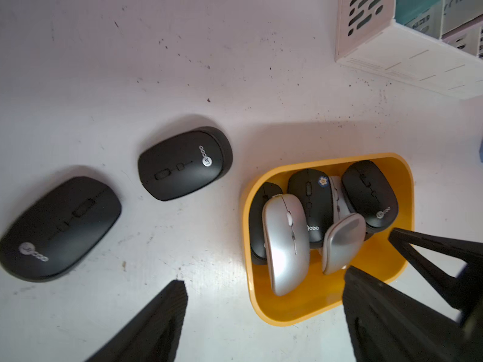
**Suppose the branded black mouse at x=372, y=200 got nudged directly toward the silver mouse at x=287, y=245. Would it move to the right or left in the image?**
left

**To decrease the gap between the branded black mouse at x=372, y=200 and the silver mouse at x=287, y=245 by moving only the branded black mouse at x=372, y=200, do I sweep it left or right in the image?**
left

